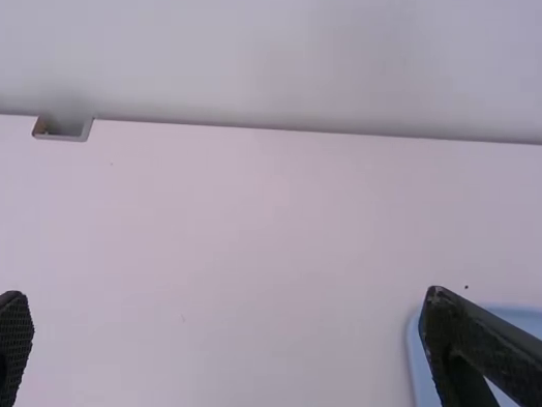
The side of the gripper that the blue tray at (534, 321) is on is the right.
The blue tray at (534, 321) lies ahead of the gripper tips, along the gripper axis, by 17.6 centimetres.
